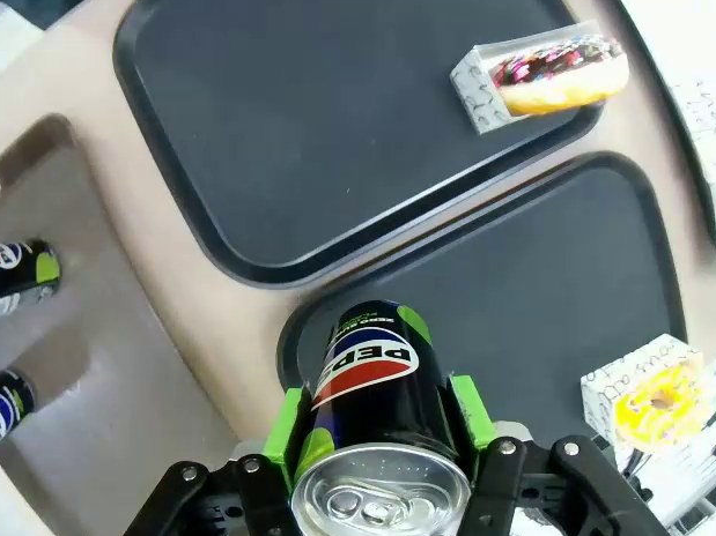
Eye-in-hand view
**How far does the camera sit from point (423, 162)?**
28.7 centimeters.

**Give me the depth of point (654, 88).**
29.1 centimeters.

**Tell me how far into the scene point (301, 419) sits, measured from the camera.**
12.4 centimeters.

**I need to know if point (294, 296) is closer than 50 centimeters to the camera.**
Yes.

